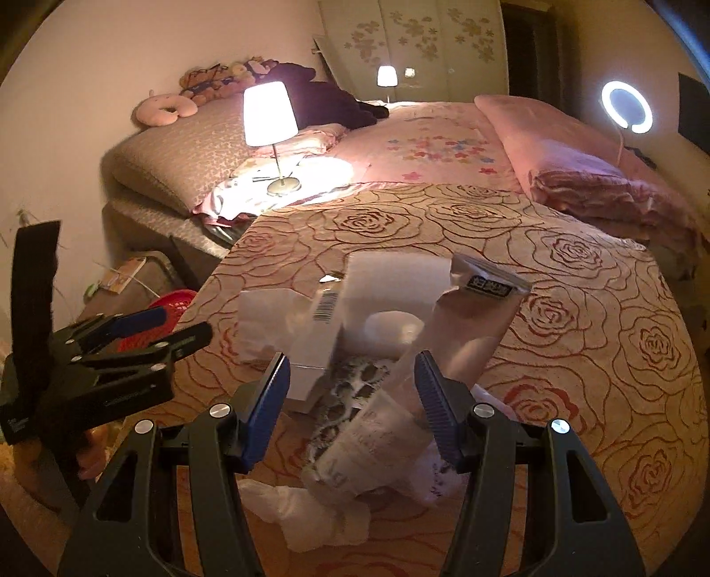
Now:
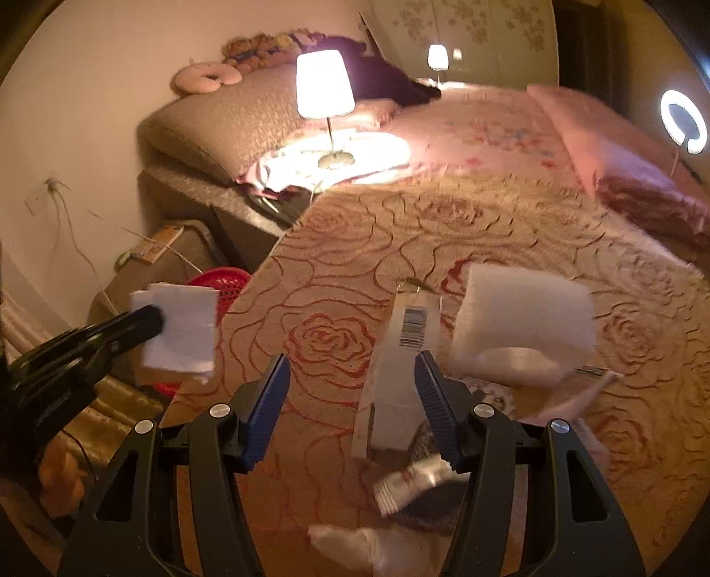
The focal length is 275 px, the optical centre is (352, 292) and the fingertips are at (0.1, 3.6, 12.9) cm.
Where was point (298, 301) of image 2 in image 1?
[231, 308]
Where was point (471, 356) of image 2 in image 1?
[359, 336]
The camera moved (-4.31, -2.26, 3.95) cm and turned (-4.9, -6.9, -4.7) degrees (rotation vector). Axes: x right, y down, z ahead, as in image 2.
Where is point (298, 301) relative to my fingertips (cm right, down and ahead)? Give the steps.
Same point in image 1: (231, 308)
Lens distortion: too large to triangulate
Depth by eye ≈ 22.7 cm
Right of the camera ≈ -4.6 cm
Down from the camera ≈ 0.8 cm
From the fingertips = (right, down, depth) - fingertips = (-4.6, 0.8, 22.7) - (0.1, 3.6, 12.9) = (-4.7, -2.8, 9.8) cm
Would the fingertips close on that exact spot? no
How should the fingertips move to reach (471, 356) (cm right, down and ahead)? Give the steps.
Same point in image 1: (359, 336)
Lens distortion: too large to triangulate
Depth by eye ≈ 13.7 cm
Right of the camera ≈ 6.5 cm
Down from the camera ≈ 3.5 cm
From the fingertips = (right, down, depth) - fingertips = (6.5, 3.5, 13.7) - (0.1, 3.6, 12.9) = (6.4, -0.1, 0.8) cm
Would the fingertips close on that exact spot? no
